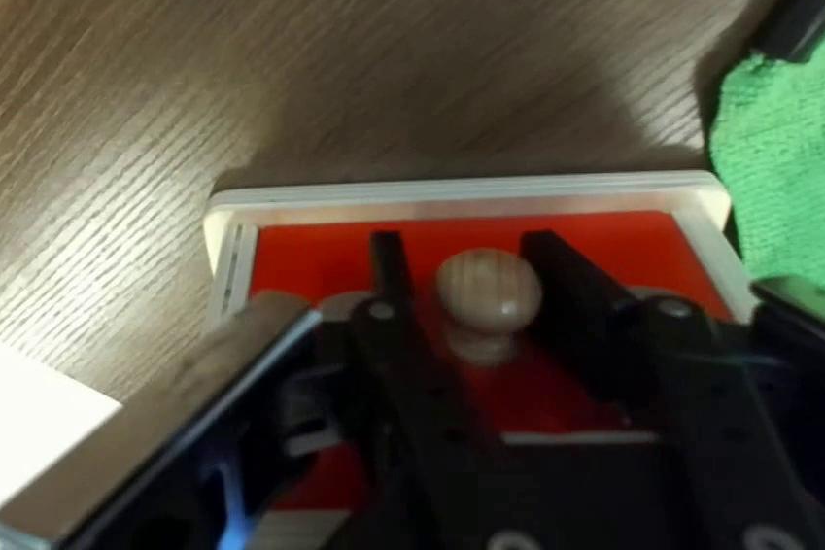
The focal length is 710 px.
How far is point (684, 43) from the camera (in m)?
0.19
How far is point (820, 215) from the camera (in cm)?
20.8
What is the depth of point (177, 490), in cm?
8.6
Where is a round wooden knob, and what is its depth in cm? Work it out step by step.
Pixel: (490, 291)
Edges: (481, 248), (503, 362)
Apparent size = √((503 − 481)² + (362 − 248)²) = 116 px
Actual size ≈ 2.6 cm
Distance from the camera = focal length × actual size / apparent size = 710 × 2.6 / 116 = 15.9 cm
